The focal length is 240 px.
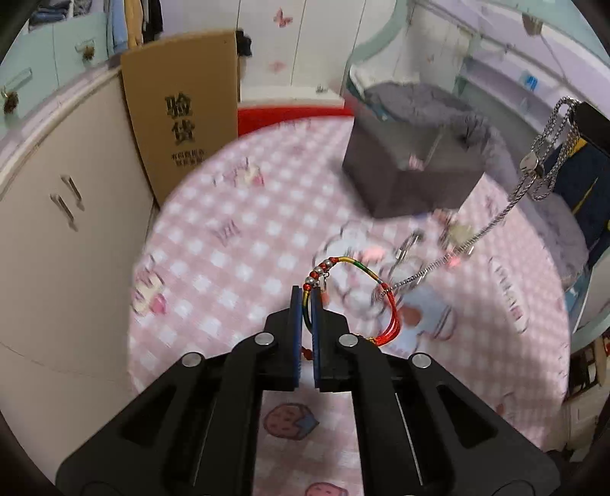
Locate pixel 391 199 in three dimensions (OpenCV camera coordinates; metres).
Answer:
(0.075, -0.032, 0.199)

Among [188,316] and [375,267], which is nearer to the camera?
[188,316]

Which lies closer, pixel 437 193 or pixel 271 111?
pixel 437 193

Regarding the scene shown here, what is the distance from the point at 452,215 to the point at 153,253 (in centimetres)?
32.1

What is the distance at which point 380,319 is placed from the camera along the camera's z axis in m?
0.162

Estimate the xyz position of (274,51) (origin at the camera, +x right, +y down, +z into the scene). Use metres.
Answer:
(-0.202, -1.161, 1.138)

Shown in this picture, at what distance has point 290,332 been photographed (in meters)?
0.085

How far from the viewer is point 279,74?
1.284 metres

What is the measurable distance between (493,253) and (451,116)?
111.3 cm

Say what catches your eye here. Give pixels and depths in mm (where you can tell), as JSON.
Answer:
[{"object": "silver chain", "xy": [532, 175]}, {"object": "cord bracelet", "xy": [345, 267]}, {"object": "small charms", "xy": [458, 233], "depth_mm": 222}, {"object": "table", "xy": [229, 267], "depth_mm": 172}]

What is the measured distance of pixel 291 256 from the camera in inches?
7.32

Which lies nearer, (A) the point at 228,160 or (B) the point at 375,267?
(B) the point at 375,267

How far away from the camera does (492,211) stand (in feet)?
0.902

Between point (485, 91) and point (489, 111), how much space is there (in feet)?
0.597

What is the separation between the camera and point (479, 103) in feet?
4.573

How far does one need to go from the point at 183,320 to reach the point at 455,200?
0.295 m

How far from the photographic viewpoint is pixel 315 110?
1227 millimetres

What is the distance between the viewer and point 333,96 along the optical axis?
1283mm
